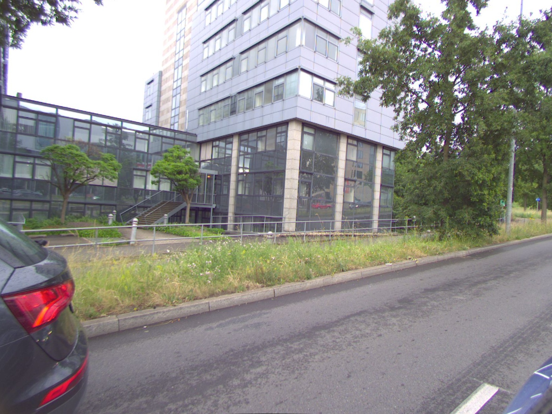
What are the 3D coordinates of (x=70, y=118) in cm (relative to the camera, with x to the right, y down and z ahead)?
(-1705, -703, 2800)

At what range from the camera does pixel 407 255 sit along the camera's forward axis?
8955 millimetres

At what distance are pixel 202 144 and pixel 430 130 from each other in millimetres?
26240

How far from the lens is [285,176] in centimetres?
2439

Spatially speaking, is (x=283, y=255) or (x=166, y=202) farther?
(x=166, y=202)

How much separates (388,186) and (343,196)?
22.9 ft

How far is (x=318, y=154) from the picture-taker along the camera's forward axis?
25.7m

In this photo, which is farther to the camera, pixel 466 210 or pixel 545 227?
pixel 545 227

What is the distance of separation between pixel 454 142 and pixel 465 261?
718 cm

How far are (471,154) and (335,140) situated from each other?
1431 cm

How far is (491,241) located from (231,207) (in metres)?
20.7

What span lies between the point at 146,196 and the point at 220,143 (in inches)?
342

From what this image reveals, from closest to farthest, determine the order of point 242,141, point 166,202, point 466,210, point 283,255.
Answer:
point 283,255, point 466,210, point 166,202, point 242,141

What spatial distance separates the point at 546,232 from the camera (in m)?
18.1

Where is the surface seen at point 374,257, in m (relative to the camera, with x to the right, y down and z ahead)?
(2.42, 1.19, 8.49)

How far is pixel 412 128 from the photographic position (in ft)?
45.7

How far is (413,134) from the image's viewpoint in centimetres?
1435

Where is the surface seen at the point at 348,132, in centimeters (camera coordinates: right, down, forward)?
(575, -568, 2733)

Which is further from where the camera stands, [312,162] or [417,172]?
[312,162]

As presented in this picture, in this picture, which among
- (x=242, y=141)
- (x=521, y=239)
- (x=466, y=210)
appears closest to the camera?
(x=466, y=210)

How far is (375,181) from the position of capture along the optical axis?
3038 centimetres

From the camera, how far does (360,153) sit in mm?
28977

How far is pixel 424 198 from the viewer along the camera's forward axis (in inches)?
576
